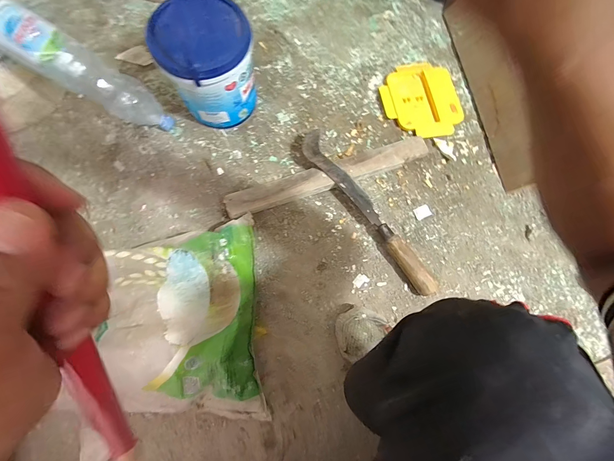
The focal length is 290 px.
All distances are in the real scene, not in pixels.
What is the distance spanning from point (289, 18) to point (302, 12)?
43mm

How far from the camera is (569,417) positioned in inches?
5.36

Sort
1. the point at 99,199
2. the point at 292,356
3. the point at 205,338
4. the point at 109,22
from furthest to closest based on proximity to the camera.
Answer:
the point at 109,22, the point at 99,199, the point at 292,356, the point at 205,338

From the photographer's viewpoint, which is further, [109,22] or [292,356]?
[109,22]

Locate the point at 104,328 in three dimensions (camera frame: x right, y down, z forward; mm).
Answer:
(-356, 172, 516)

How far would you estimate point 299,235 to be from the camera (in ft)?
2.084

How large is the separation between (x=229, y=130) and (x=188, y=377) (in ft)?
1.736

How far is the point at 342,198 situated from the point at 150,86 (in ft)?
1.829

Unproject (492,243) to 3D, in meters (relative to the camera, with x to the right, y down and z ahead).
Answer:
(0.407, 0.028, 0.644)

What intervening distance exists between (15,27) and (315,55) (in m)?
0.586

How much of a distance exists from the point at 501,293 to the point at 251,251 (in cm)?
53.3

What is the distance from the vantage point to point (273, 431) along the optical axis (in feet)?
1.775

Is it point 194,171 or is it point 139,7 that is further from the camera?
point 139,7

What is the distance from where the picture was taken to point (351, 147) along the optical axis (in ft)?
2.280

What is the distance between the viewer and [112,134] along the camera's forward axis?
689mm

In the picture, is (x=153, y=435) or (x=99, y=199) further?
(x=99, y=199)

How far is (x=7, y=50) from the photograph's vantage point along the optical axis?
19.97 inches

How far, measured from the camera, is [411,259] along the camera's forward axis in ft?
1.958

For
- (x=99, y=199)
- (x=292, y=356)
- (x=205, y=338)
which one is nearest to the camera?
(x=205, y=338)

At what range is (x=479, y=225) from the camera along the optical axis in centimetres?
65.3

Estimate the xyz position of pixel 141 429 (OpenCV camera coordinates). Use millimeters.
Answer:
(-307, 368, 545)

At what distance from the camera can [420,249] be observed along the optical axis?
640mm

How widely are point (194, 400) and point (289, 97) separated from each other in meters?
0.686
